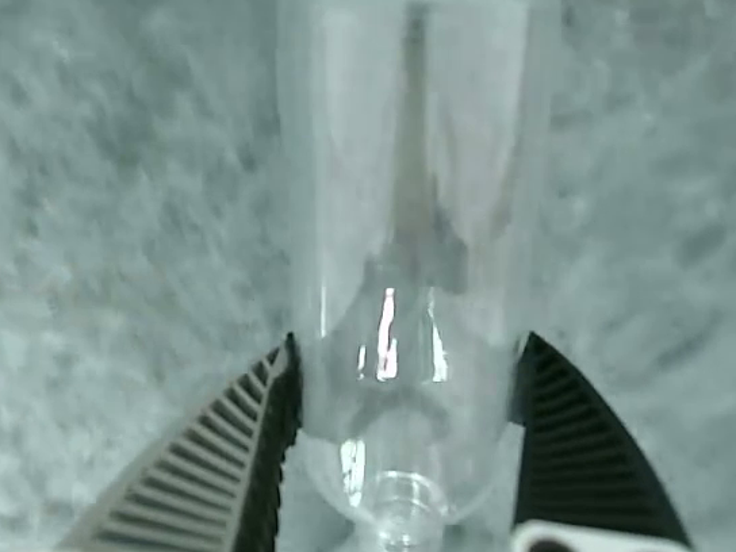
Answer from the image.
Kindly provide the distance between pixel (64, 432) and pixel (563, 367). Give it in metres. Round it. Format: JSON
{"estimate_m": 0.12}

Check whether the distance from the camera to pixel (563, 367) exceeds 0.07 meters. Format: JSON
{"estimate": true}

what is distance of pixel (717, 278) to the camera
Give it in metres. Round it. Format: JSON
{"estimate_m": 0.14}

Which is nearest the camera out of pixel (232, 395) and pixel (713, 292)? Format: JSON
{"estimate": "pixel (232, 395)"}

How long would a straight line from pixel (713, 292) to pixel (232, 395) be (metres)? Round it. Format: JSON
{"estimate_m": 0.11}

Depth comparison between pixel (64, 432) and pixel (209, 452): which is farther? Format: JSON
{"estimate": "pixel (64, 432)"}

What distance separates pixel (209, 452) from pixel (100, 361) (metres)? Round it. Format: JSON
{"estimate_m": 0.05}

Estimate the distance between the camera and pixel (100, 361). Give it in metres. Round it. Format: JSON
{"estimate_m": 0.14}

